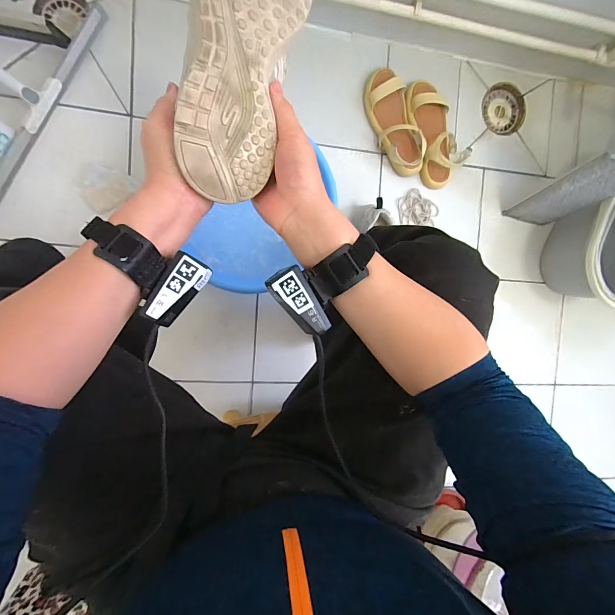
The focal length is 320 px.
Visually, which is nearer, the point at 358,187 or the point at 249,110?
the point at 249,110

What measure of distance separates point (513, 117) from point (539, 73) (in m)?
0.128

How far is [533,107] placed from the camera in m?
0.921

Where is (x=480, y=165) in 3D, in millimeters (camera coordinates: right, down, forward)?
(485, -399, 886)

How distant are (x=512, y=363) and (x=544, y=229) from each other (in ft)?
1.368

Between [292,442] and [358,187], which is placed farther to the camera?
[358,187]

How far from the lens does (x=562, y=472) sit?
20.4cm

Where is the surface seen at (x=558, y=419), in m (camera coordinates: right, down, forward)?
(0.909, 0.405, 1.142)

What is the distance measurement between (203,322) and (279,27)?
2.102ft

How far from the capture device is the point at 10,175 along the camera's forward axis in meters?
0.666

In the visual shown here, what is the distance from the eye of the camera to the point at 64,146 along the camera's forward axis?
2.180 ft

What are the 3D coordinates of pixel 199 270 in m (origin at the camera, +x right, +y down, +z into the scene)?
(-0.099, -0.034, 0.289)

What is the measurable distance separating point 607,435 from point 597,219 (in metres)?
0.738

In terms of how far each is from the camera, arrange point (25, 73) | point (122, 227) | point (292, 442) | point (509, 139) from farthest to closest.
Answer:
point (509, 139), point (25, 73), point (292, 442), point (122, 227)

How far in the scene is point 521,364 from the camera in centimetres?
98.9

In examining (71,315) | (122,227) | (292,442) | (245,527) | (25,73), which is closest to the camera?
(71,315)

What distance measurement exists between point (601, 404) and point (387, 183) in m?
1.031

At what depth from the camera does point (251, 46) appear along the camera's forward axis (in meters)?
0.267

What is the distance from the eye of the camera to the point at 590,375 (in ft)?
3.530

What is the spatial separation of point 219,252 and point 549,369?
3.314 ft

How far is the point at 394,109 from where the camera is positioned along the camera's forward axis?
0.797m

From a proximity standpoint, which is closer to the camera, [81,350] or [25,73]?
[81,350]

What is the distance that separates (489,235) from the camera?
0.904 metres
